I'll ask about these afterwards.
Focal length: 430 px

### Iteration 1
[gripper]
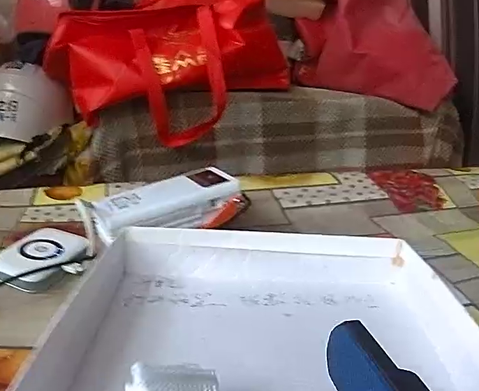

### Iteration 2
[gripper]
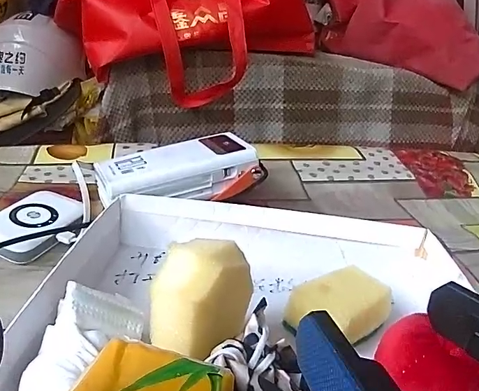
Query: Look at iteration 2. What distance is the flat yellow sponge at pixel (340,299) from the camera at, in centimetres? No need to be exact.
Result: 24 centimeters
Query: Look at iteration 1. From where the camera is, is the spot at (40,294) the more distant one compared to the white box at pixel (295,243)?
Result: no
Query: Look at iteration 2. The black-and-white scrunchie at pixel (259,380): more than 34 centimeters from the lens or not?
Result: no
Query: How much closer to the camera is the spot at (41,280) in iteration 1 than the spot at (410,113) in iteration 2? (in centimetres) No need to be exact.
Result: 40 centimeters
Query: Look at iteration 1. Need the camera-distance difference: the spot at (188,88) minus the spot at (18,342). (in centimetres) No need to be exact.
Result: 43 centimeters
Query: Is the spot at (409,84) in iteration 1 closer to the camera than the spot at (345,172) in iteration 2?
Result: no
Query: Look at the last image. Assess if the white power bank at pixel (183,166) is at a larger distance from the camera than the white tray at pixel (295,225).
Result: yes
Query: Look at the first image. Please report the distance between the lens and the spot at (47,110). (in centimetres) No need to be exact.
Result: 74 centimeters
